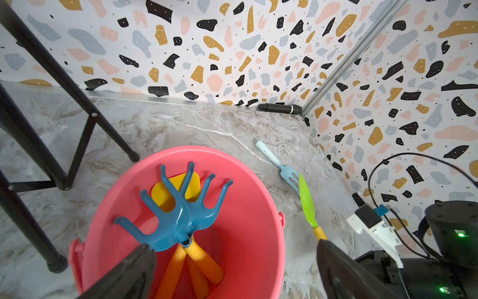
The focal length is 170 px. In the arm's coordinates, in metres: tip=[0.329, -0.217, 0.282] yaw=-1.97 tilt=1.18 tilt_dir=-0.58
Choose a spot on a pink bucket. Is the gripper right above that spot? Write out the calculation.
Pink bucket: at (243, 241)
Going straight down, the gripper lands at: (176, 281)
Offset right in the image ≈ 0.091 m
Offset up in the image ≈ 0.051 m
Image right, in the arm's axes = (cos(yaw), sin(yaw)) = (cos(-1.97), sin(-1.97)) = (-0.389, -0.921)
Image up, in the arm's axes = (-sin(yaw), cos(yaw)) = (0.921, -0.389)
Move = offset right × image right + offset up × image up = 0.091 × (-0.389, -0.921) + 0.051 × (0.921, -0.389) = (0.012, -0.104) m
Target = tip + move = (0.329, -0.217) + (0.012, -0.104) = (0.341, -0.321) m
Length of the move = √(0.012² + (-0.104)²) = 0.105 m
Lined up (within 0.02 m)? 0.105 ≥ 0.02, so no
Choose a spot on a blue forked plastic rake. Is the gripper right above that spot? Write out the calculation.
Blue forked plastic rake: at (190, 217)
Going straight down, the gripper lands at: (176, 281)
Offset right in the image ≈ -0.004 m
Offset up in the image ≈ 0.072 m
Image right, in the arm's axes = (cos(yaw), sin(yaw)) = (cos(-1.97), sin(-1.97)) = (-0.389, -0.921)
Image up, in the arm's axes = (-sin(yaw), cos(yaw)) = (0.921, -0.389)
Move = offset right × image right + offset up × image up = -0.004 × (-0.389, -0.921) + 0.072 × (0.921, -0.389) = (0.068, -0.024) m
Target = tip + move = (0.329, -0.217) + (0.068, -0.024) = (0.397, -0.241) m
Length of the move = √(0.068² + (-0.024)²) = 0.072 m
Lined up (within 0.02 m)? 0.072 ≥ 0.02, so no
